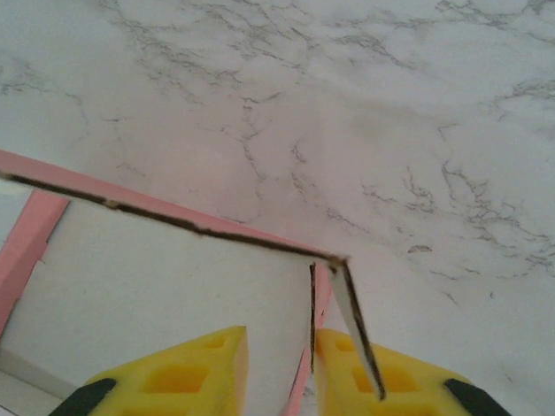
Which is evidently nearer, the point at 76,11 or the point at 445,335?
the point at 445,335

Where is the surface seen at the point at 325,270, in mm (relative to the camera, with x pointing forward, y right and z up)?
(222, 30, -40)

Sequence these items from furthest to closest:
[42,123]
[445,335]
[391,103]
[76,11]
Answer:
[76,11] > [42,123] > [391,103] > [445,335]

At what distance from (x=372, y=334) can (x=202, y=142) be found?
0.572 ft

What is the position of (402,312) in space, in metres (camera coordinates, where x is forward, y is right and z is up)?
(0.210, 0.076, -0.064)

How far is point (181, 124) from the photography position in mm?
262

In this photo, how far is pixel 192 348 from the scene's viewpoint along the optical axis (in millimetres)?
77

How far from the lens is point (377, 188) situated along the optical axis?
0.23 m

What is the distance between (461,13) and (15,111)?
1.185 ft

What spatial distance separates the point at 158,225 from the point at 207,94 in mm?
107

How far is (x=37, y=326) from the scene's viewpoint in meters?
0.23

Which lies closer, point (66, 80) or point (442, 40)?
point (442, 40)

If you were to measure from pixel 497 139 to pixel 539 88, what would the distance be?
5.1 centimetres

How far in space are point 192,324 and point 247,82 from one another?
0.586ft

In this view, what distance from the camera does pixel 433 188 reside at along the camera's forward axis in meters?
0.23

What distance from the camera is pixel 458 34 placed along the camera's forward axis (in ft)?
0.86

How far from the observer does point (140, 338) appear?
0.721 feet

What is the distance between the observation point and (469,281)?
21.1 cm

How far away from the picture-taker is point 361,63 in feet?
0.86

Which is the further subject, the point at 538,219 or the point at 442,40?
the point at 442,40

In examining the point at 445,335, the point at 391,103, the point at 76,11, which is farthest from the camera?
the point at 76,11

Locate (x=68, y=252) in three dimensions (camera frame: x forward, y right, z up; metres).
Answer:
(0.241, -0.146, -0.031)

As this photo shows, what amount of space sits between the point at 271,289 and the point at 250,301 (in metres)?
0.01
